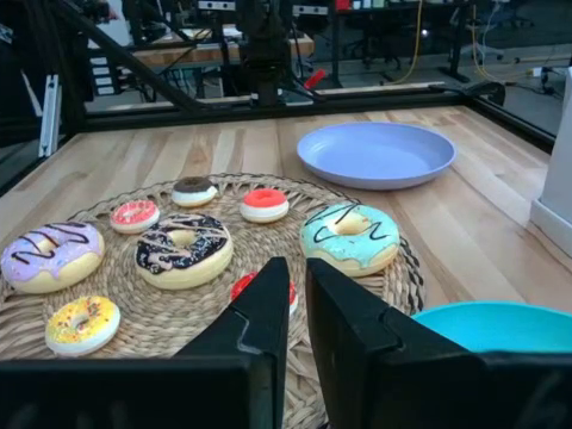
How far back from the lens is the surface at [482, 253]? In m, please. The depth is 0.348 m.
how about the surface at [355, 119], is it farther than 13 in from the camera yep
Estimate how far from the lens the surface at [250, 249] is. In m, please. About 0.357 m.
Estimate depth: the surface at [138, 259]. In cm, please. I'd say 30.5 cm.
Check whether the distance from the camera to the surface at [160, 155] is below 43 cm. nope
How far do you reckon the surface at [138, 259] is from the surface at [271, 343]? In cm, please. About 27.0 cm, straight-line.
